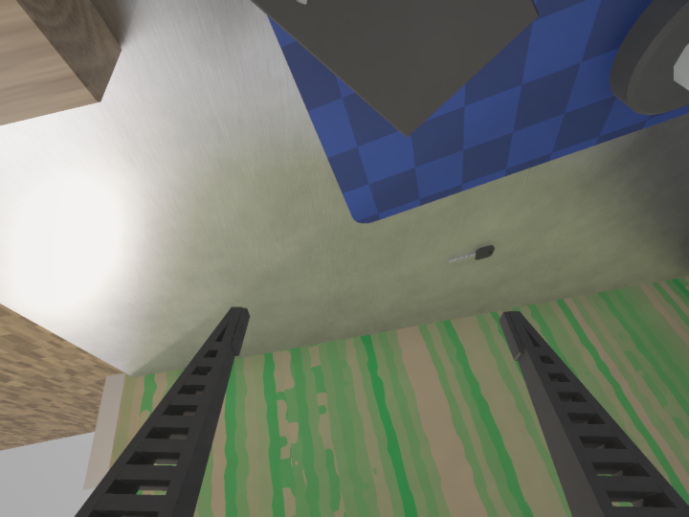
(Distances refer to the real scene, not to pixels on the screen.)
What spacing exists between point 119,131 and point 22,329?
244.3 centimetres

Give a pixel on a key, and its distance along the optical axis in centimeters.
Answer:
(477, 255), 36.8 centimeters

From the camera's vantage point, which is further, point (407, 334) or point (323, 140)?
point (407, 334)

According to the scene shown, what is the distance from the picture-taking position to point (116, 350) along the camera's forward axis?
1.270 feet

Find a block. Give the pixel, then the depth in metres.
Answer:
[53,57], 0.110 metres

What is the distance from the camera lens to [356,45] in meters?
0.130

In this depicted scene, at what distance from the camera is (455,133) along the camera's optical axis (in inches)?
8.85

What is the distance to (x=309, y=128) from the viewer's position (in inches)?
7.95

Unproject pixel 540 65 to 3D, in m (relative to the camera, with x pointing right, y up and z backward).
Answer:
(0.118, 0.116, -0.196)

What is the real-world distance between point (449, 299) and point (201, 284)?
32.2 cm

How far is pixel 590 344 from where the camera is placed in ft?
1.683

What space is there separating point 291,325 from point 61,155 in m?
0.296

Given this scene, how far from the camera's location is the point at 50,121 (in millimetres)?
169

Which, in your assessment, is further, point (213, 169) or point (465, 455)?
point (465, 455)

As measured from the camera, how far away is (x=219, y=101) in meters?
0.178

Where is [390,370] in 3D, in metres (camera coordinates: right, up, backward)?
(0.068, -0.164, -0.480)

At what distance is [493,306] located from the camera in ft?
1.709

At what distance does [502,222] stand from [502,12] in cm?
22.9

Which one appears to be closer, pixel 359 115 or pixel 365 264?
pixel 359 115
